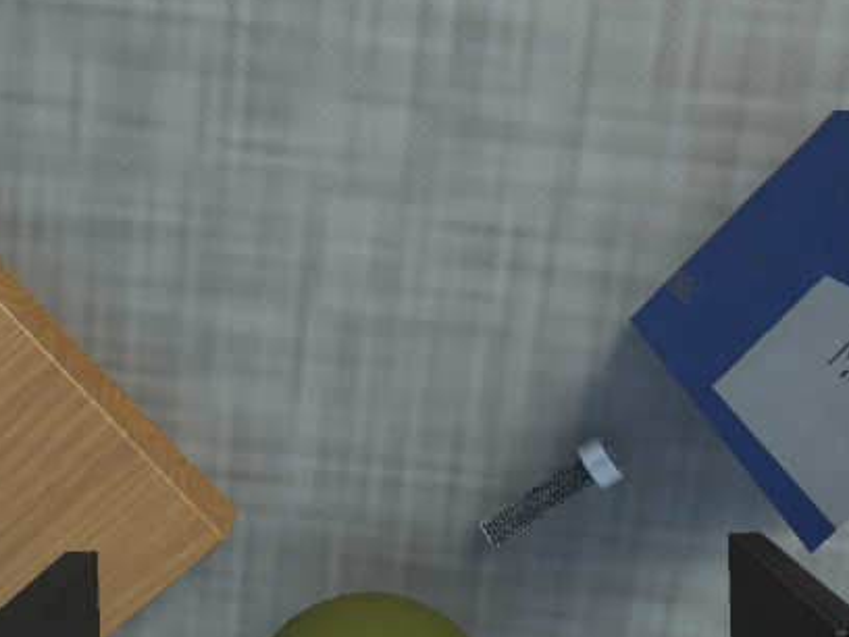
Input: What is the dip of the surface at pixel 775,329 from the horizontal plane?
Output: around 90°
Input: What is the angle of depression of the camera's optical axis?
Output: around 76°
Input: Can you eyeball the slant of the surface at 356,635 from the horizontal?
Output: around 76°
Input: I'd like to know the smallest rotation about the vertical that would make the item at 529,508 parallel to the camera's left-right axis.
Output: around 35°
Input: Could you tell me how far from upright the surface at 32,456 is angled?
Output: around 90°
